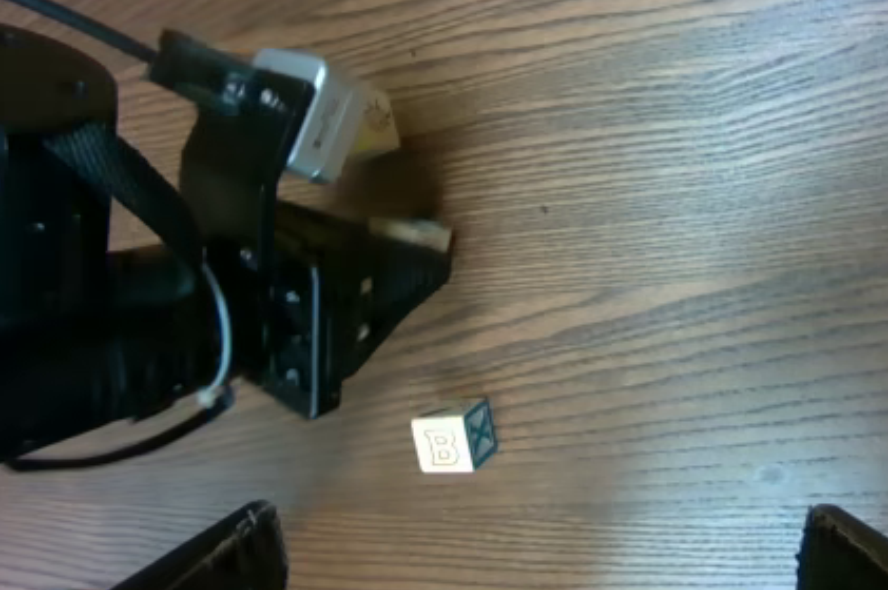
Before I do anything, I need to know how wide the whitish block at (452, 430) is. (Unit: centimeters) Tell me briefly.
=> 4.1 centimetres or so.
